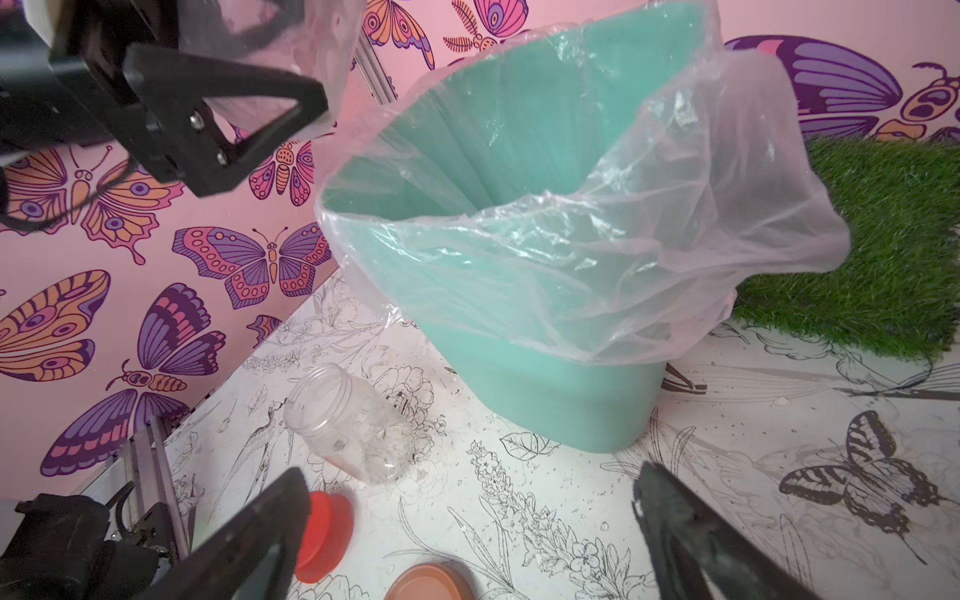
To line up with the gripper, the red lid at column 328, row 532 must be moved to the right in this image.
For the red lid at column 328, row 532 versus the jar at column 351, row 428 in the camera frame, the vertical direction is down.
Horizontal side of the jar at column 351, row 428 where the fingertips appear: right
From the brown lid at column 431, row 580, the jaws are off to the right as seen in the photo.
